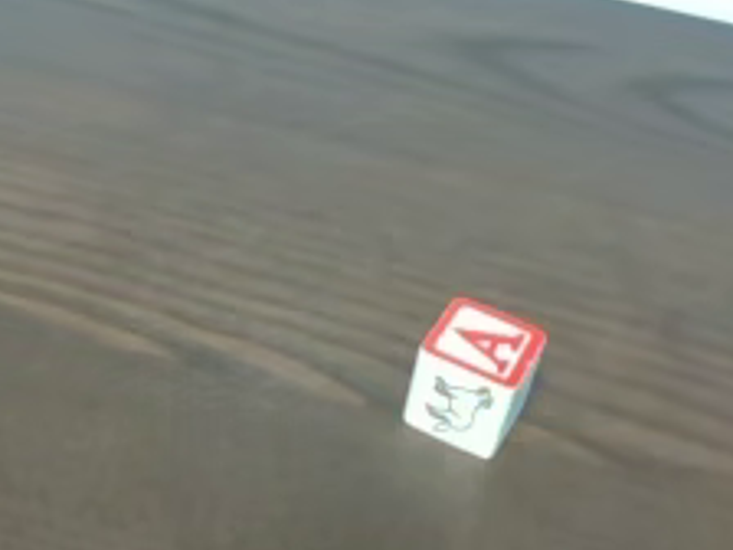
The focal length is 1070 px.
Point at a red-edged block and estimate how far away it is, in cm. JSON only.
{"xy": [482, 338], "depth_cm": 30.9}
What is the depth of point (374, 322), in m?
0.354
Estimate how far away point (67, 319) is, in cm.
33.5
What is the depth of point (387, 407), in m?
0.327
